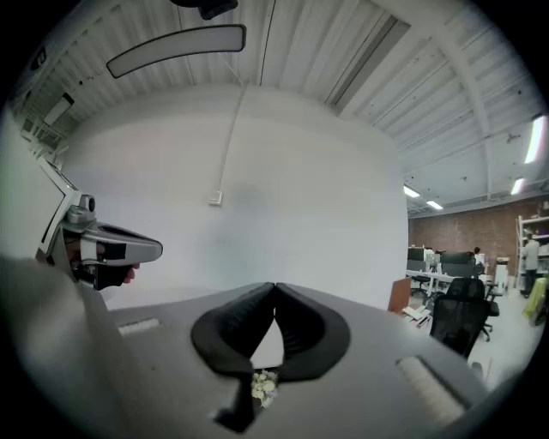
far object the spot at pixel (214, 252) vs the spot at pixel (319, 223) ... the spot at pixel (319, 223)
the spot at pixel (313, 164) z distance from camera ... 949 mm
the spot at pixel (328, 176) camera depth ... 964 mm
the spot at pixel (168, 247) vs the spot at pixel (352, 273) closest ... the spot at pixel (168, 247)
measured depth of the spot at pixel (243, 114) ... 891 mm
